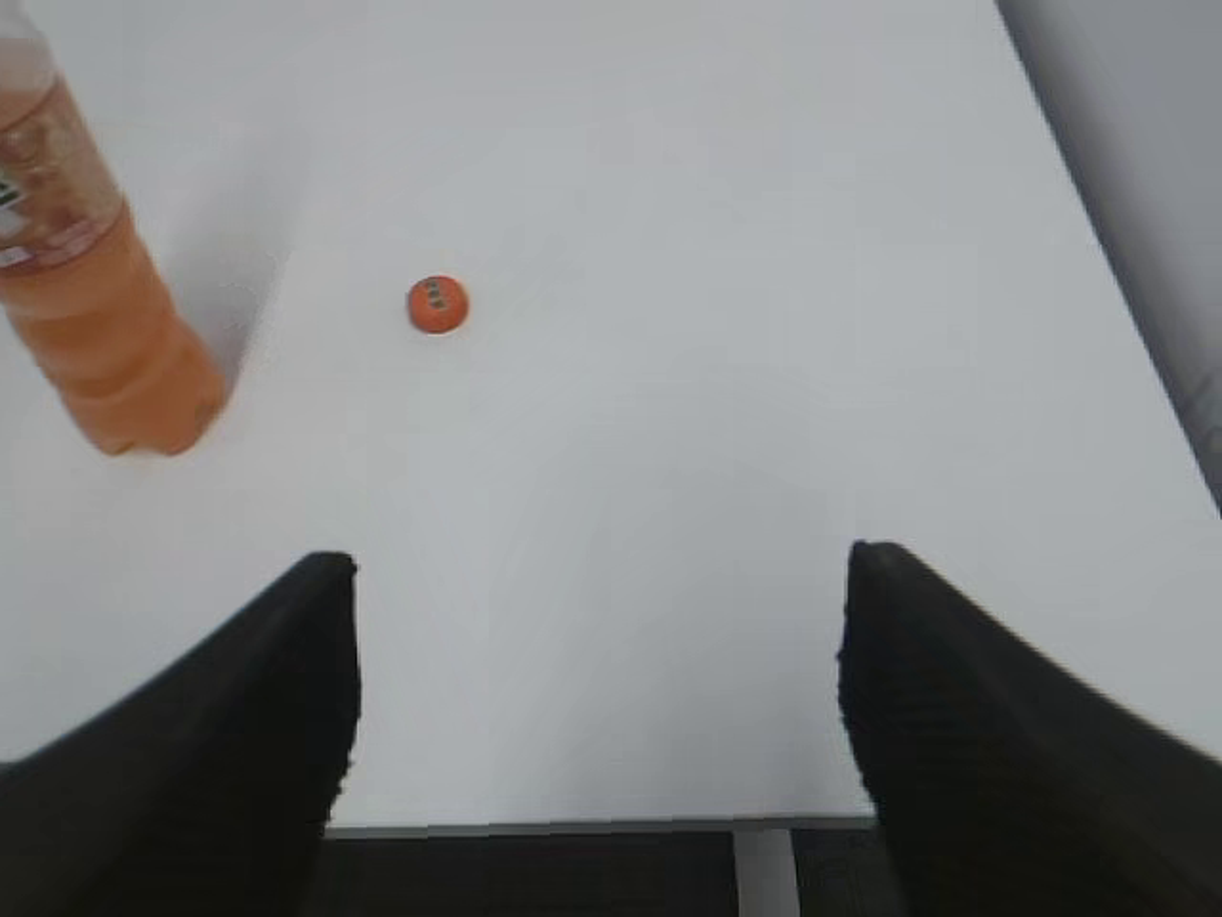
### how wide would u say the cap is
Roughly is fine. Answer in a sentence.
The physical width of the cap comes out to 30 mm.

### how far away is the bottle from the camera in this shot
Roughly is fine. Tell me briefly.
From the lens, the bottle is about 362 mm away.

### What's the length of the vector from the bottle seen at (94, 308) to the cap seen at (440, 302)? Roughly is fine. Answer in a sentence.
The distance of the bottle from the cap is about 152 mm.

